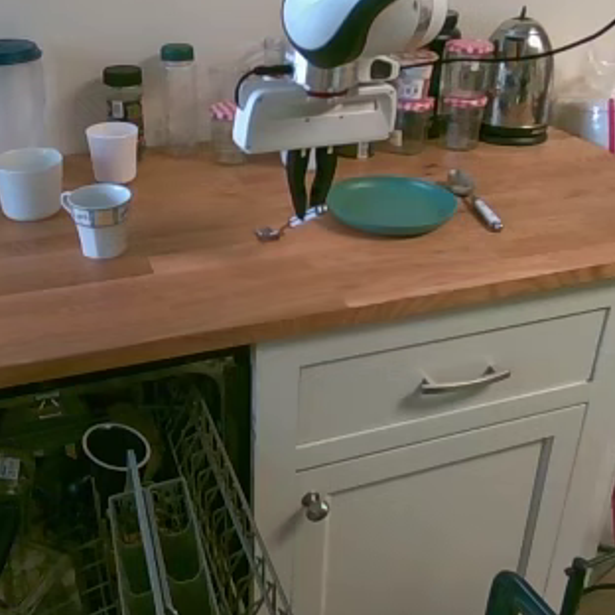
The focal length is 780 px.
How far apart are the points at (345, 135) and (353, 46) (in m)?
0.221
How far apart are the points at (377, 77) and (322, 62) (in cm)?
17.6
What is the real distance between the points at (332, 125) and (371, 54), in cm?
17.1
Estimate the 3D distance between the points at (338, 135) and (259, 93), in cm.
11.8
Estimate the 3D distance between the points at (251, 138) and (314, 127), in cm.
7.9
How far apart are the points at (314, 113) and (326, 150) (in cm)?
5.5
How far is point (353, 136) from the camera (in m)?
0.924
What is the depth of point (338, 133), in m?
0.913
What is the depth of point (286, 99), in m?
0.868
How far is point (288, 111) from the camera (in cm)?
87.9
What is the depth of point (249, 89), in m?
0.861
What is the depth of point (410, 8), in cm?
74.0
